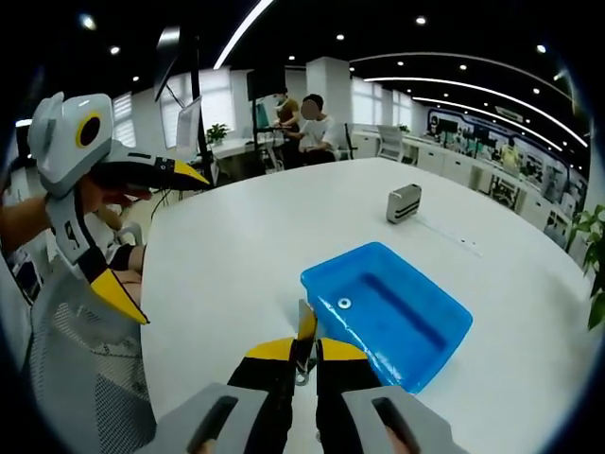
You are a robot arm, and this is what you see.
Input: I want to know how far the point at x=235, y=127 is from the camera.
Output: 367.0 cm
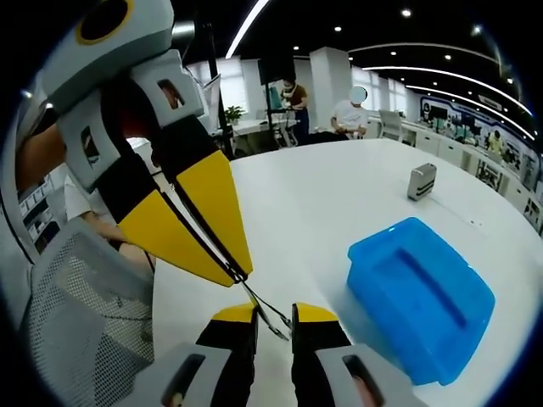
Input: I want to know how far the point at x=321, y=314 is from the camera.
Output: 8.0 cm
